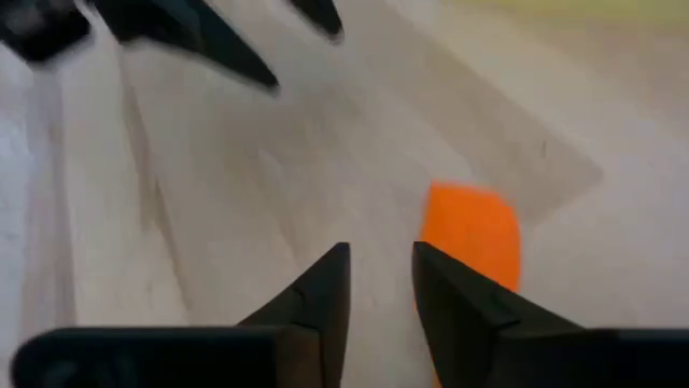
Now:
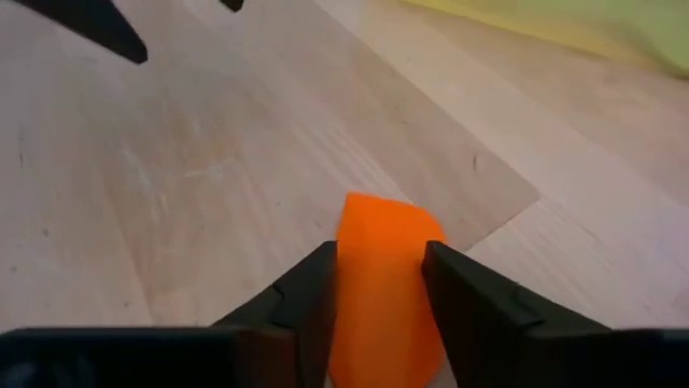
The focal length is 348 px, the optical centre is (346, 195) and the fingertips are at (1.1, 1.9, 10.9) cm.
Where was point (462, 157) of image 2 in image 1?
[533, 145]
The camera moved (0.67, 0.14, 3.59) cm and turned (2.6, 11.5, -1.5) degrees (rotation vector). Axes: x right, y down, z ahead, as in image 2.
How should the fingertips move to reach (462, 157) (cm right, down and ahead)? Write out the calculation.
In image 1: (533, 145)
Lens distortion: small, but the parallax is too slight for a reliable depth
Depth by eye: about 13.3 cm
Right of the camera = (x - centre x) * depth / focal length = (462 - 346) * 13.3 / 348 = 4.4 cm
Down from the camera = (y - centre y) * depth / focal length = (157 - 195) * 13.3 / 348 = -1.5 cm
Offset = (right, down, depth) - fingertips = (4.4, -1.5, 13.3) - (1.1, 1.9, 10.9) = (3.3, -3.4, 2.4) cm
Between the fingers? no
